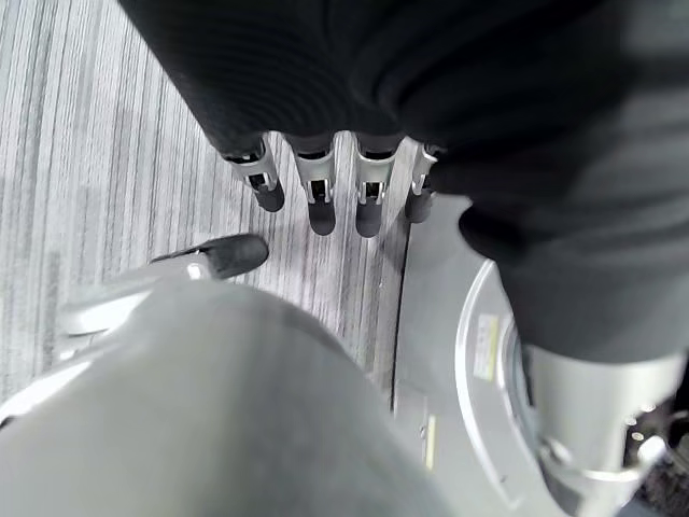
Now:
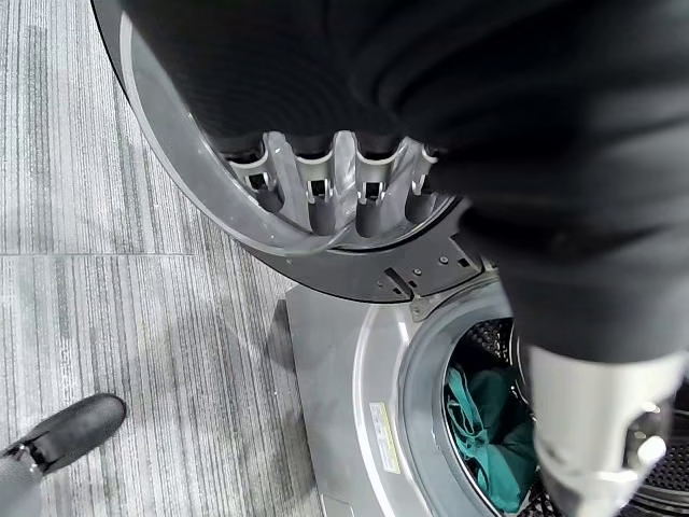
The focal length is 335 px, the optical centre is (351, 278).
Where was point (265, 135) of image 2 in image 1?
on the gripper
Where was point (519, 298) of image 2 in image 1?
on the gripper
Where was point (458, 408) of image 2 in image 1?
hidden
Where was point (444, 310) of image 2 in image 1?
hidden
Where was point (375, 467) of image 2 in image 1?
[464, 370]
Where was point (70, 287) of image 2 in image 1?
hidden
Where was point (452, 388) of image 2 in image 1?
hidden
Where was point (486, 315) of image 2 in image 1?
hidden
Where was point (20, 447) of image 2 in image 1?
[197, 251]
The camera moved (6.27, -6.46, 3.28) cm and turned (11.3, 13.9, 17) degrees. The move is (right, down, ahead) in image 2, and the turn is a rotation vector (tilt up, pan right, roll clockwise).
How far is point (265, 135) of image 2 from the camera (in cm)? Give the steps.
Match in image 1: it moves with the camera, so can't triangulate
Estimated depth ~ 11.9 cm
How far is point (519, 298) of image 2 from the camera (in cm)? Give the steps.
Match in image 1: it moves with the camera, so can't triangulate
Estimated depth ~ 7.9 cm
